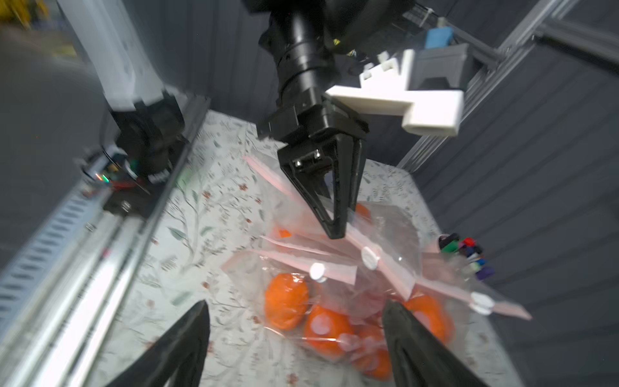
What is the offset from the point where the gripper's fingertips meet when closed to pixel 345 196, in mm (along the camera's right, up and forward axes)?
(37, 46, 84)

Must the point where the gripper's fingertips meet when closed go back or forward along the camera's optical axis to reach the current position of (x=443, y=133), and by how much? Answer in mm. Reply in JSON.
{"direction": "forward", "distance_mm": 55}

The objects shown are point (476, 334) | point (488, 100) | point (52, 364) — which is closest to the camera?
point (52, 364)

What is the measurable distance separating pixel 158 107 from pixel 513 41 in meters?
0.831

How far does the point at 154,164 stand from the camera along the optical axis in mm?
381

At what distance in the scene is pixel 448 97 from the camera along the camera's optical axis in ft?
0.460

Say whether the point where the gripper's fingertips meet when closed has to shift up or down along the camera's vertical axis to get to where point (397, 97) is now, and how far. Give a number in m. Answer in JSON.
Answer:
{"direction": "up", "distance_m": 0.112}

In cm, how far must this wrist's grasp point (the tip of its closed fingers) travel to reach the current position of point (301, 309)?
25.2

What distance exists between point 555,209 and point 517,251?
11.1cm

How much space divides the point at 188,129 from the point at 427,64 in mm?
515

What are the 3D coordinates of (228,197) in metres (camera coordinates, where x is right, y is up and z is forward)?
(-0.146, -0.013, 0.444)

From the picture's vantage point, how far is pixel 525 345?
0.464m

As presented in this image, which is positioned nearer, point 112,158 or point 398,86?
point 398,86

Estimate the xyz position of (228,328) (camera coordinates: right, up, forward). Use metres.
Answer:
(-0.102, -0.183, 0.307)

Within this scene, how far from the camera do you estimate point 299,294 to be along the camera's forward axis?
1.044 feet

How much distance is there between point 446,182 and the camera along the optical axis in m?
0.701

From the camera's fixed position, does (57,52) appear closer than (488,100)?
Yes

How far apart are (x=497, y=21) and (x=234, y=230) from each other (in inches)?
30.61

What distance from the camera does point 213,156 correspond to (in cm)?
49.7

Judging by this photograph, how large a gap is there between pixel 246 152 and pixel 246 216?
0.183m

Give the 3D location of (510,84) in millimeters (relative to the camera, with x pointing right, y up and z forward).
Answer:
(562, 261, 577)

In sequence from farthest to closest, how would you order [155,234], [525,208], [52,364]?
[525,208] → [155,234] → [52,364]

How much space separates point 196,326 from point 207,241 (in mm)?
315

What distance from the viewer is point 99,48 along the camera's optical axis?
271 mm

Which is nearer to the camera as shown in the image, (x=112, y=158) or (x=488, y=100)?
(x=112, y=158)

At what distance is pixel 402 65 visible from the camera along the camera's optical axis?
159mm

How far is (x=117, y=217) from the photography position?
13.44 inches
